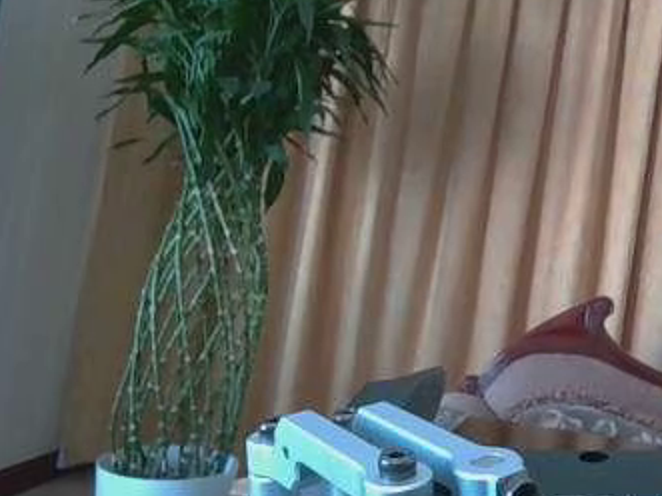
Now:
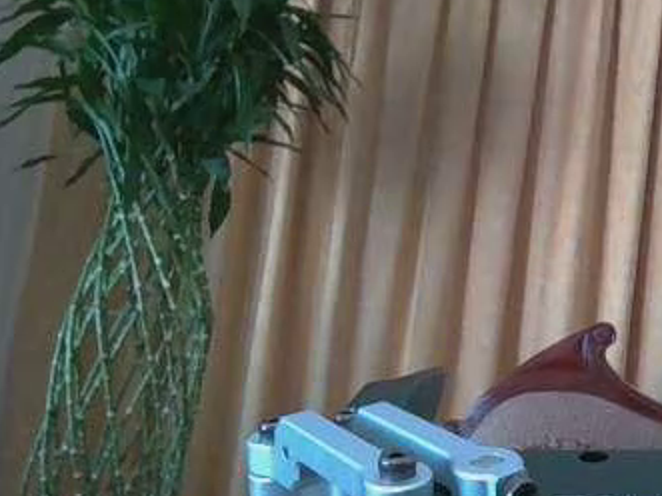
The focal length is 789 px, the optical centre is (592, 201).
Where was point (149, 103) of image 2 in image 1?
[223, 97]
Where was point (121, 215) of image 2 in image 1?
[196, 191]
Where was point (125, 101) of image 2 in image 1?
[202, 94]
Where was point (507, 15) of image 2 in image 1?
[526, 20]
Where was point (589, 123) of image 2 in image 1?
[596, 119]
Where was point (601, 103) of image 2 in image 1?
[607, 102]
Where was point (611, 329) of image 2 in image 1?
[609, 302]
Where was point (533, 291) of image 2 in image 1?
[541, 267]
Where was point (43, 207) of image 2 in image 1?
[108, 178]
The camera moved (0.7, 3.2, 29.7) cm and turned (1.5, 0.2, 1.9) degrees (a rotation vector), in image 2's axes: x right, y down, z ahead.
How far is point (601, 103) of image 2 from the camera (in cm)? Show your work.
In image 1: (607, 102)
Lens distortion: small
With the camera's turn undone = (607, 102) rotated by (-1.5, -0.2, -1.9) degrees = (601, 123)
Disparity in y = 123 - 103 = 20 px
Pixels from centre = 123 - 201 = -78 px
Depth = (focal length * move down - pixels from centre * move ahead) / disparity = (789 * 3.2 - (-78) * 29.7) / 20 = (2524.8 - (-2316.6)) / 20 = 4841.4 / 20 = 242.1 cm
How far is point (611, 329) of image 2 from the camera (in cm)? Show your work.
In image 1: (609, 302)
Lens distortion: small
With the camera's turn undone = (609, 302) rotated by (-1.5, -0.2, -1.9) degrees = (610, 322)
Disparity in y = 322 - 329 = -7 px, too small to triangulate
Depth by eye ~ 180.4 cm
